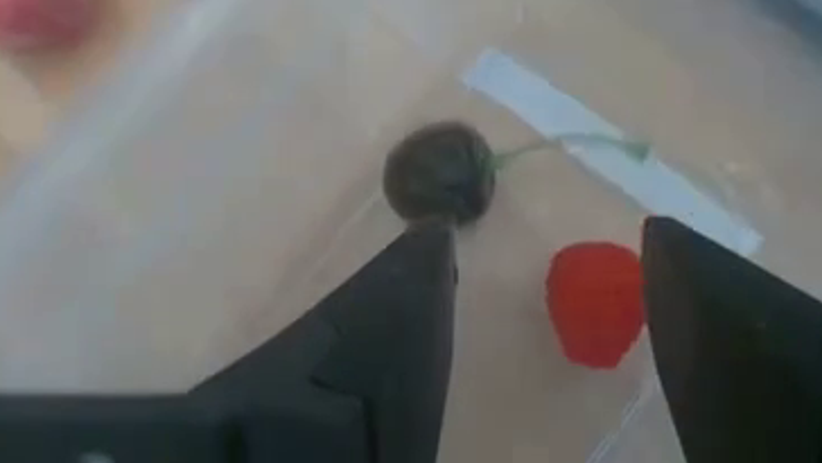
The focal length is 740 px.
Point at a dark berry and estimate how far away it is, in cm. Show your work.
Pixel: (439, 172)
Opposite edges: (386, 155), (493, 193)
Size in the image = sqrt((493 - 386)^2 + (193 - 155)^2) = 114 px
Actual size: about 2.7 cm
Distance = focal length * actual size / size in the image = 740 * 2.7 / 114 = 17.5 cm
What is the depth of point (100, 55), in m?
0.180
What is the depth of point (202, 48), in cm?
18.2
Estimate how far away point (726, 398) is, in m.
0.079
